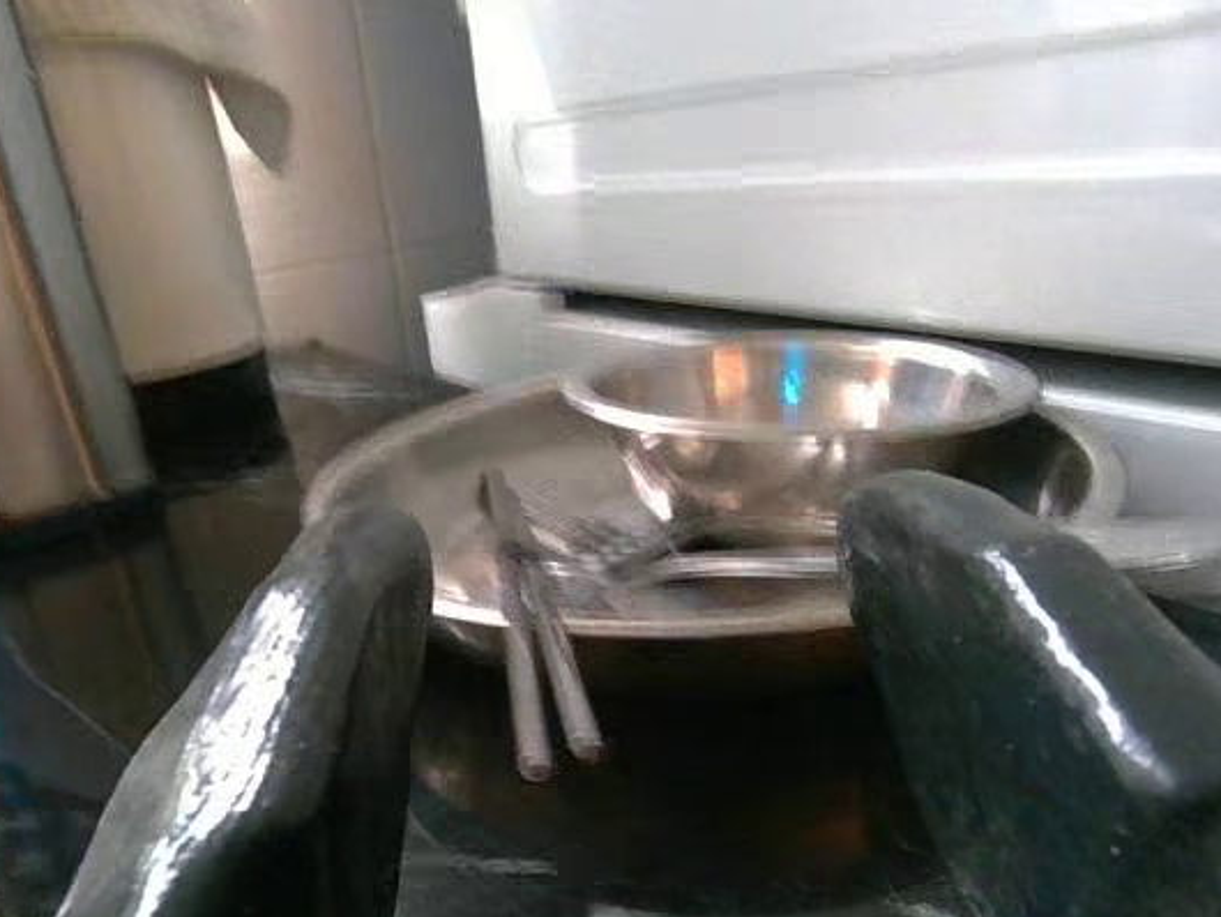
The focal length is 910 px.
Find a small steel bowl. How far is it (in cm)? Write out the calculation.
Position in the image: (747, 432)
Endpoints: (623, 450), (1031, 407)
Span in the image = sqrt((1031 - 623)^2 + (450 - 407)^2) = 410 px
Real span: about 10.0 cm
Depth = focal length * real span / span in the image = 910 * 10.0 / 410 = 22.2 cm
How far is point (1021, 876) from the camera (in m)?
0.066
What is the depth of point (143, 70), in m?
0.375
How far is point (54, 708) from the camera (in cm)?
21.7
